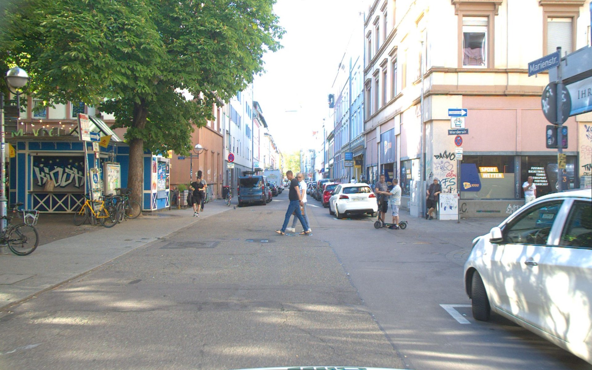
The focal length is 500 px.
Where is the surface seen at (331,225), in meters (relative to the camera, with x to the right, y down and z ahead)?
(1.10, 1.47, 17.78)

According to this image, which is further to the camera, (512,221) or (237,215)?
(237,215)

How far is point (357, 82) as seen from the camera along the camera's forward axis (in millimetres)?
44713

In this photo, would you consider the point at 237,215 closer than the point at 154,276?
No

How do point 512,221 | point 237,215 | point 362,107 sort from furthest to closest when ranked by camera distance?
point 362,107 > point 237,215 > point 512,221

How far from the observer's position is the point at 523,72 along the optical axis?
67.8 ft

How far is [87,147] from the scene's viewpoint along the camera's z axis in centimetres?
1636

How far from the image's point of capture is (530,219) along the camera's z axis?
16.0ft

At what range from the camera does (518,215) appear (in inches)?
201

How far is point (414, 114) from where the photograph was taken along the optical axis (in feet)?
77.3

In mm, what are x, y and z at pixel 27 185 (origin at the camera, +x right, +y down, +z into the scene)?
(-11077, 120, 20211)

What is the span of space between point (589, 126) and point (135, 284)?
19.9 meters

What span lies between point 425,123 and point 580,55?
47.5 ft

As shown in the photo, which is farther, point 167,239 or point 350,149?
point 350,149

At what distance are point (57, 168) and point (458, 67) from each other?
1690 centimetres

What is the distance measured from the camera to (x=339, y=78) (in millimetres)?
62310

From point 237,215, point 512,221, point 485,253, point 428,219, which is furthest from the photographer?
point 237,215

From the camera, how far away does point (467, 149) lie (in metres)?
20.7

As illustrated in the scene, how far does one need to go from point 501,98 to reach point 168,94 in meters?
13.4

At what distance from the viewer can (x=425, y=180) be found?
836 inches

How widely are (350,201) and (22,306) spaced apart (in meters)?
16.0

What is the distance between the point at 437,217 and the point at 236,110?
36077mm

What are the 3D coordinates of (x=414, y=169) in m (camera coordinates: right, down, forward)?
(5.46, -0.58, 23.99)
